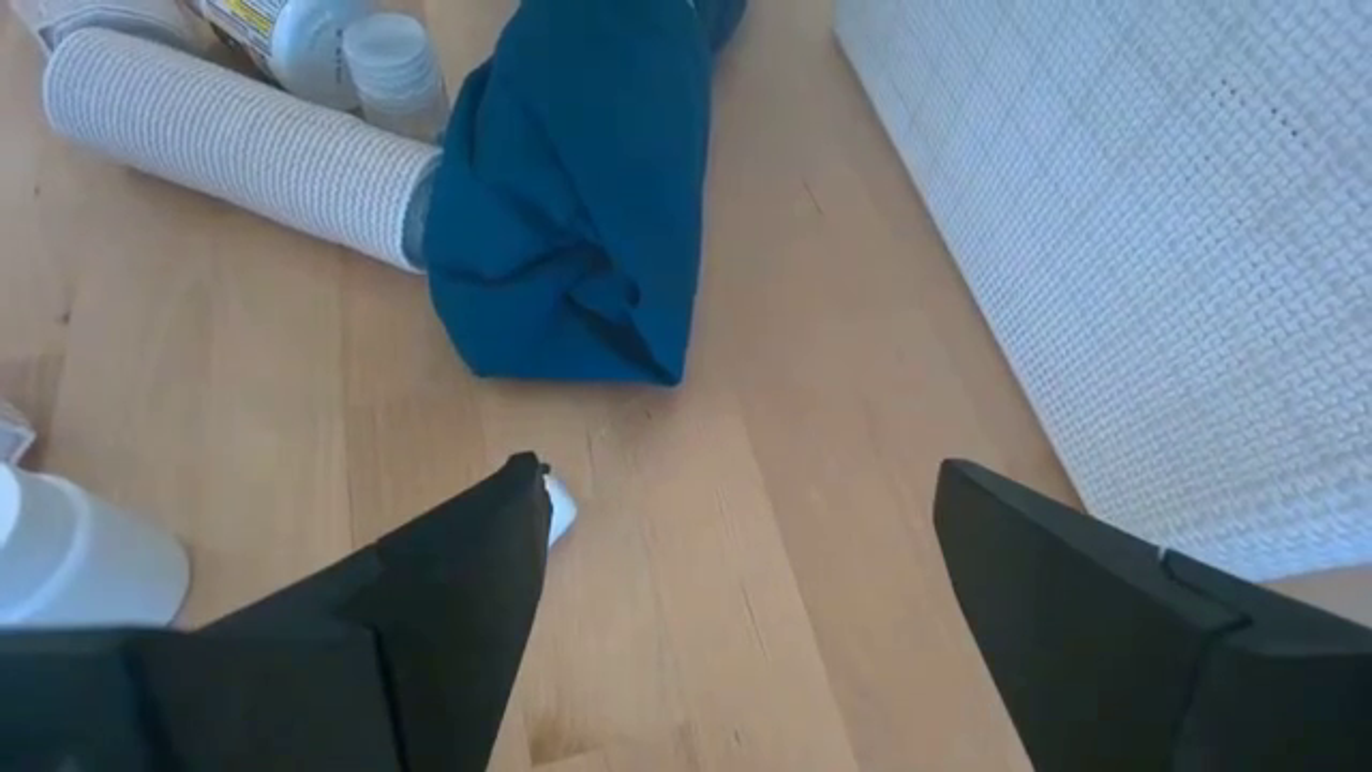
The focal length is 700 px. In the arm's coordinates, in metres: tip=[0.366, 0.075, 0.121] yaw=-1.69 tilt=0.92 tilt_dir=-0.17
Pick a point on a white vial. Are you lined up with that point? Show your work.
White vial: at (389, 52)
Going straight down, the gripper lands at: (691, 661)
Gap right in the picture: about -0.118 m
Gap up in the picture: about 0.200 m
Picture right, in the arm's axes = (cos(yaw), sin(yaw)) = (cos(-1.69), sin(-1.69)) = (-0.119, -0.993)
Picture up, in the arm's axes = (-sin(yaw), cos(yaw)) = (0.993, -0.119)
Move = gap right * picture right + gap up * picture up = -0.118 * (-0.119, -0.993) + 0.200 * (0.993, -0.119) = (0.213, 0.093) m
New position = tip + move = (0.366, 0.075) + (0.213, 0.093) = (0.579, 0.168) m
Length of the move = sqrt(0.213^2 + 0.093^2) = 0.232 m
Lined up (within 0.02 m)? 0.232 >= 0.02, so no
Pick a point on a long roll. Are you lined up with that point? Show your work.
Long roll: at (187, 121)
Going straight down, the gripper lands at: (691, 661)
Gap right in the picture: about -0.189 m
Gap up in the picture: about 0.174 m
Picture right, in the arm's axes = (cos(yaw), sin(yaw)) = (cos(-1.69), sin(-1.69)) = (-0.119, -0.993)
Picture up, in the arm's axes = (-sin(yaw), cos(yaw)) = (0.993, -0.119)
Move = gap right * picture right + gap up * picture up = -0.189 * (-0.119, -0.993) + 0.174 * (0.993, -0.119) = (0.195, 0.167) m
New position = tip + move = (0.366, 0.075) + (0.195, 0.167) = (0.561, 0.242) m
Length of the move = sqrt(0.195^2 + 0.167^2) = 0.257 m
Lined up (within 0.02 m)? 0.257 >= 0.02, so no
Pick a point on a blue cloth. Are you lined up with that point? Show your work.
Blue cloth: at (569, 181)
Going straight down, the gripper lands at: (691, 661)
Gap right in the picture: about -0.043 m
Gap up in the picture: about 0.127 m
Picture right, in the arm's axes = (cos(yaw), sin(yaw)) = (cos(-1.69), sin(-1.69)) = (-0.119, -0.993)
Picture up, in the arm's axes = (-sin(yaw), cos(yaw)) = (0.993, -0.119)
Move = gap right * picture right + gap up * picture up = -0.043 * (-0.119, -0.993) + 0.127 * (0.993, -0.119) = (0.131, 0.028) m
New position = tip + move = (0.366, 0.075) + (0.131, 0.028) = (0.497, 0.103) m
Length of the move = sqrt(0.131^2 + 0.028^2) = 0.134 m
Lined up (within 0.02 m)? 0.134 >= 0.02, so no
